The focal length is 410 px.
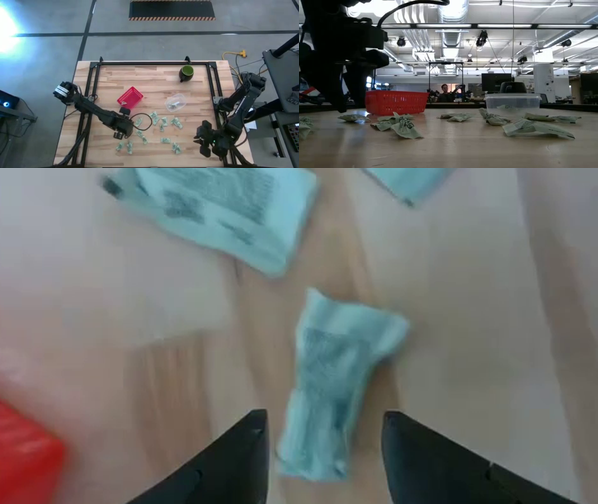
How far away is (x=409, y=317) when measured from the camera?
12.0cm

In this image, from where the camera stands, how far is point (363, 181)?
0.12 m

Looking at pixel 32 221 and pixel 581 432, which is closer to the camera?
pixel 581 432

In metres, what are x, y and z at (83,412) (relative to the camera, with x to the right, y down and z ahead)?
(-0.076, 0.027, 0.141)

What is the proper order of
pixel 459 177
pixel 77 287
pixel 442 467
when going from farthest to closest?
pixel 77 287, pixel 459 177, pixel 442 467

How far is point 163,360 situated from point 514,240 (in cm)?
11.1

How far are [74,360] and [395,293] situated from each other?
0.11 metres

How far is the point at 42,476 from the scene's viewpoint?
0.413ft

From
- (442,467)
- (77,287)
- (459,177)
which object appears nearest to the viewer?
(442,467)

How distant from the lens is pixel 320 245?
0.12m

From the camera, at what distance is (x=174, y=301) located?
131 millimetres

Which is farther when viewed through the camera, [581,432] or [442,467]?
[581,432]

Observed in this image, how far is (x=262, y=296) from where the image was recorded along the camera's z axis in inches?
4.99

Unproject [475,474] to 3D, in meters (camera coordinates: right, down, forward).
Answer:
(0.030, 0.024, 0.070)

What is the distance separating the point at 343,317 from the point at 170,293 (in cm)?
5.6

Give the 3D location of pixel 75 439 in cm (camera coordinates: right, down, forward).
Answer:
(-8.0, 3.7, 14.2)

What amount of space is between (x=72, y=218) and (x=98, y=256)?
0.01 metres

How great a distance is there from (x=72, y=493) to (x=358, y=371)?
11.3cm

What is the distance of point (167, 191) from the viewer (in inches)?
4.90

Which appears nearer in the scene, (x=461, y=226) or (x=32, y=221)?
(x=461, y=226)

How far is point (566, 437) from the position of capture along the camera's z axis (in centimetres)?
11.7

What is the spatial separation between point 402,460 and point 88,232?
11.8 centimetres

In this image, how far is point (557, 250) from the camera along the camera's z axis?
0.11 m
